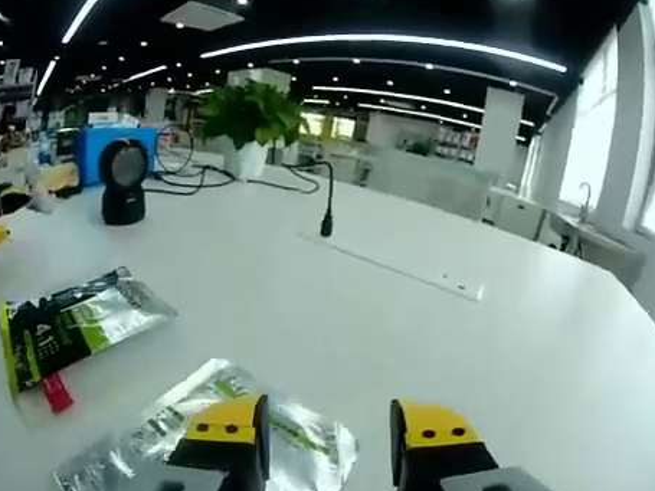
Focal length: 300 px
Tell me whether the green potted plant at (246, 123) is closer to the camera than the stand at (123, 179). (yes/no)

No

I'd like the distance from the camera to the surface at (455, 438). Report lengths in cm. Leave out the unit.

7.0

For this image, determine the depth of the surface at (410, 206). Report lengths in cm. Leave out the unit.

87.4

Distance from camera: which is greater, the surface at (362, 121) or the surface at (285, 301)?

surface at (362, 121)

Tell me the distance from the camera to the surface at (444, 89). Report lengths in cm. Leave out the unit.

477.8

